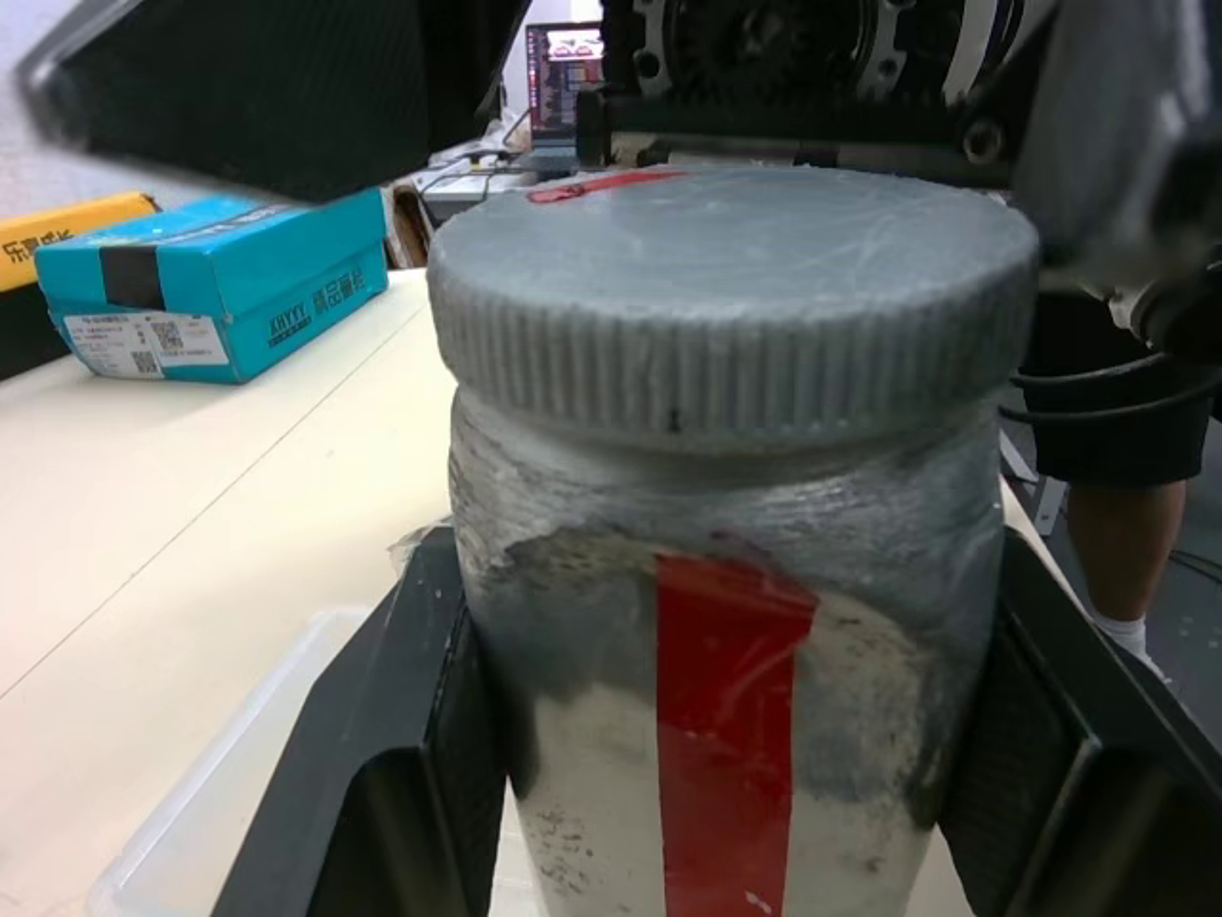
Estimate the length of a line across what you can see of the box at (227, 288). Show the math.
Physical size ≈ 29.0 cm
Edges: (48, 298), (385, 281)
Size in pixels = √((385 - 48)² + (298 - 281)²) = 337 px
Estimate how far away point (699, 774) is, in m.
0.07
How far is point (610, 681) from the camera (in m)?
0.06
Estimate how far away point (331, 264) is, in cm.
69.2
